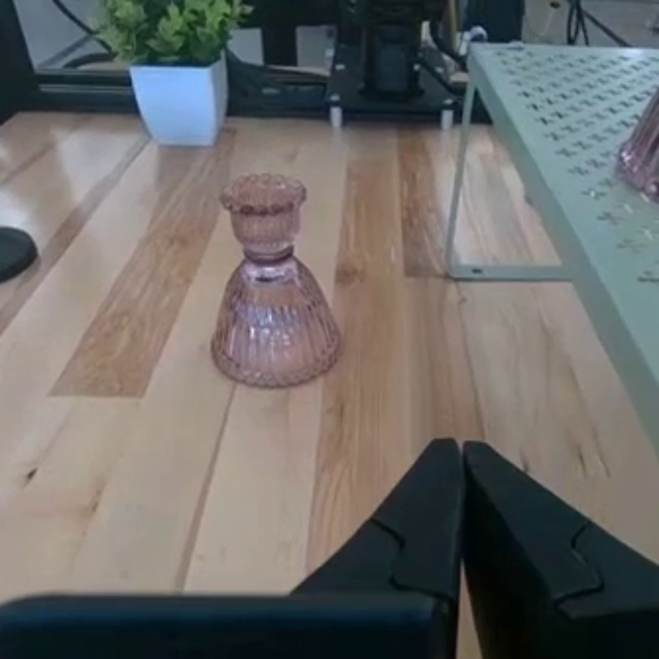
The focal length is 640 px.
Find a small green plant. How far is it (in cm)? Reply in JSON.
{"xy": [174, 32], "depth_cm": 48.7}
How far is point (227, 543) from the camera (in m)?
0.249
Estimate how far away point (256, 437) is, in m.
0.293
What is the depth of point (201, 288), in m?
0.384
